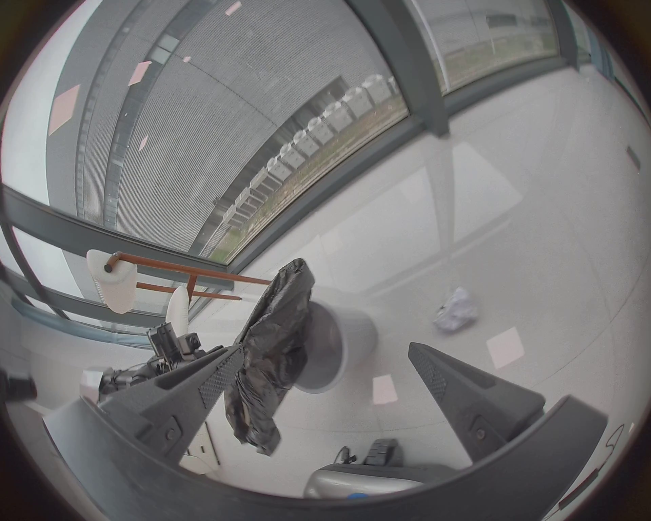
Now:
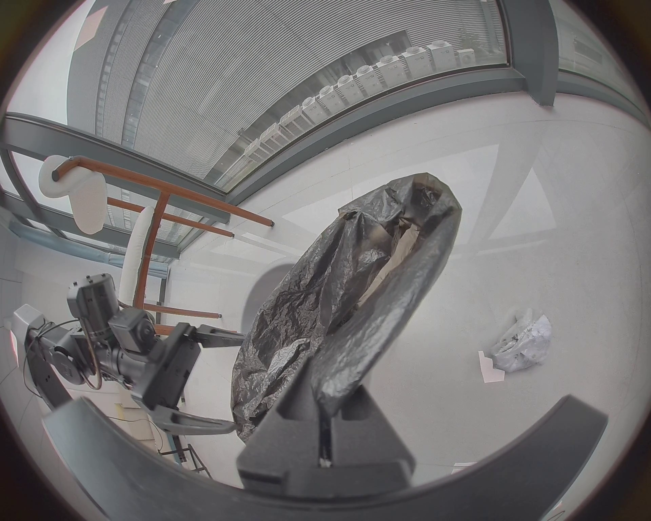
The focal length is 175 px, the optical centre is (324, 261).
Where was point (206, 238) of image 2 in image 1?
[215, 305]
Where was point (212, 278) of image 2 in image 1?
[228, 338]
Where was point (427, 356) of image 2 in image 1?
[397, 340]
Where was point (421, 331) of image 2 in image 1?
[388, 325]
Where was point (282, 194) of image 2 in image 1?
[274, 259]
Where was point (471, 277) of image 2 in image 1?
[407, 281]
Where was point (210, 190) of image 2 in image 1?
[209, 264]
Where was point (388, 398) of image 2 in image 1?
[384, 379]
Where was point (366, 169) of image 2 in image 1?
[328, 231]
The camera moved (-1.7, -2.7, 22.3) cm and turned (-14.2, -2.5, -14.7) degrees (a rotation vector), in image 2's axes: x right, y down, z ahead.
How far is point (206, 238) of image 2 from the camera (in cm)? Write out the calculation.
Same point in image 1: (215, 305)
Lens distortion: too large to triangulate
Depth by eye ≈ 112.4 cm
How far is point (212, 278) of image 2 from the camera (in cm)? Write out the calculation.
Same point in image 1: (228, 338)
Lens distortion: too large to triangulate
Depth by eye ≈ 93.7 cm
